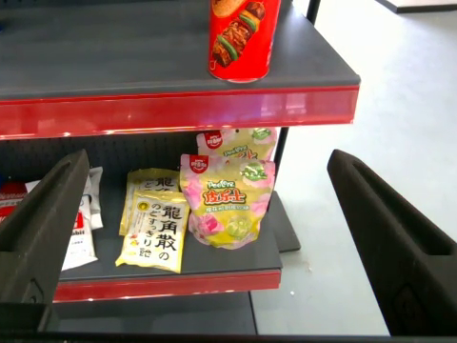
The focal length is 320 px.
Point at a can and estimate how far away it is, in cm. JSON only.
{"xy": [244, 19], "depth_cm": 27.7}
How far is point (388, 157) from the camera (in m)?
1.683
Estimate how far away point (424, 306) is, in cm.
7.7
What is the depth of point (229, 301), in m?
1.010
